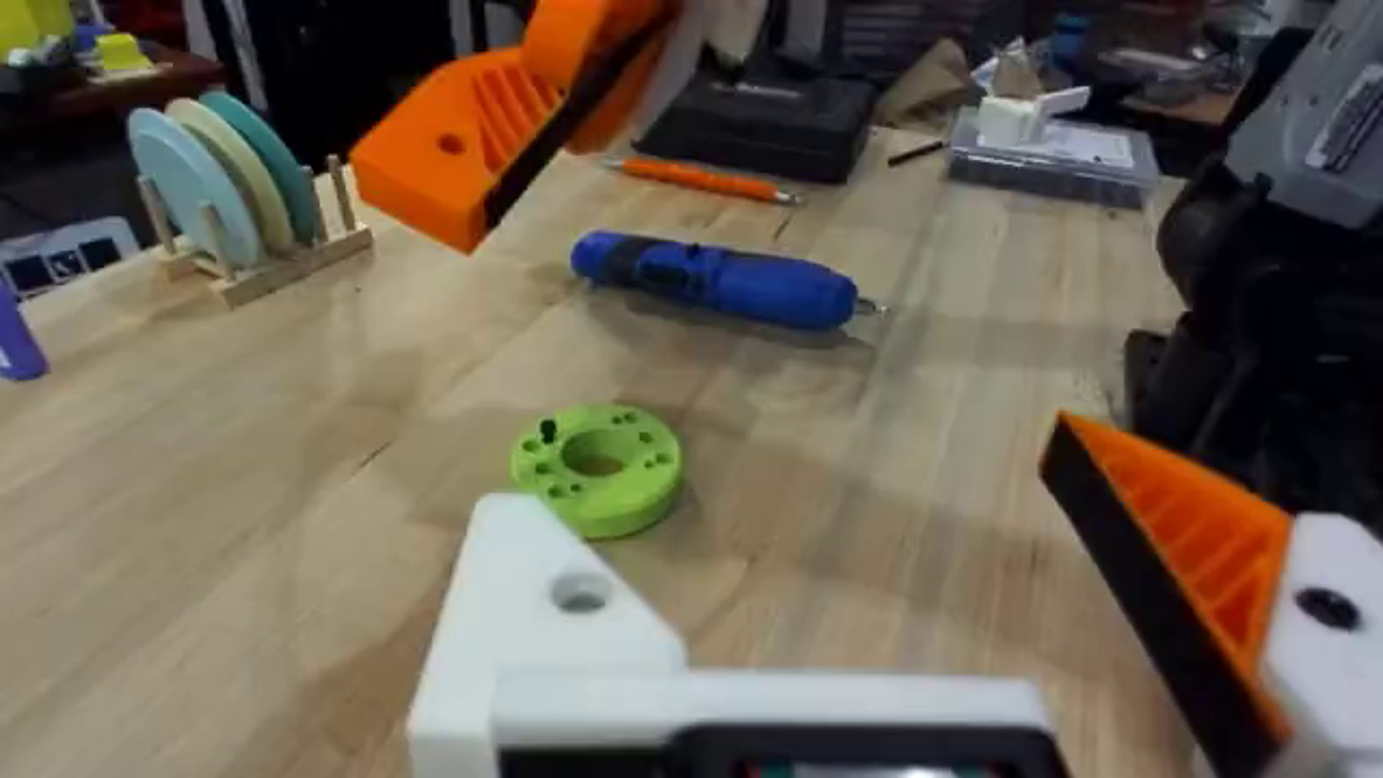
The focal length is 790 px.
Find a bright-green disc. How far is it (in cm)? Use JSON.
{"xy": [597, 454], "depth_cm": 42.5}
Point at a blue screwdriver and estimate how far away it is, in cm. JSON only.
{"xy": [781, 290], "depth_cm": 52.7}
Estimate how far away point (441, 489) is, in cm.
40.8
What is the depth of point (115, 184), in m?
1.87
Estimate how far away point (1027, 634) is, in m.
0.35
